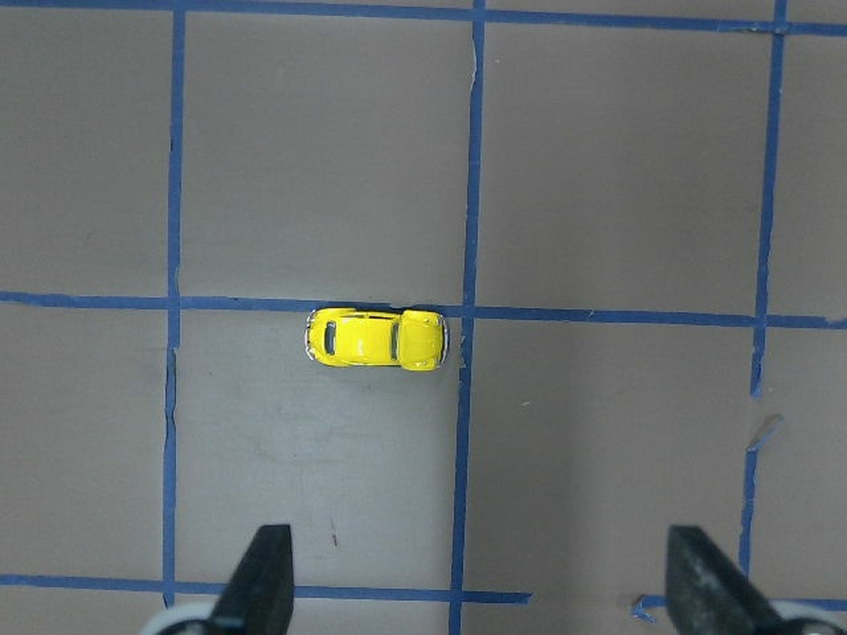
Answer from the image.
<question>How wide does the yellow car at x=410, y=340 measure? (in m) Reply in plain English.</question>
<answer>The estimated width of the yellow car at x=410, y=340 is 0.042 meters.</answer>
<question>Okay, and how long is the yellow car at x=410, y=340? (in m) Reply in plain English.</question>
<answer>From one end to the other, the yellow car at x=410, y=340 is roughly 0.112 meters.</answer>
